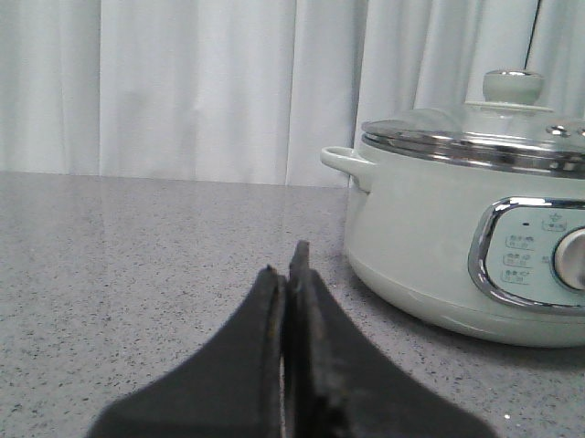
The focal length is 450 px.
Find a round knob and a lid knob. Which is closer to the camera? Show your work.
Round knob: at (569, 255), depth ≈ 27.2 cm
Lid knob: at (505, 86), depth ≈ 36.4 cm
Compare the depths: 27.2 < 36.4
Closer to the camera: round knob
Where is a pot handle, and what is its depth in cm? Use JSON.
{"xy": [345, 160], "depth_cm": 35.7}
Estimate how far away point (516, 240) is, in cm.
28.0
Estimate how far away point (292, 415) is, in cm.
9.1
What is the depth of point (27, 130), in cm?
72.7
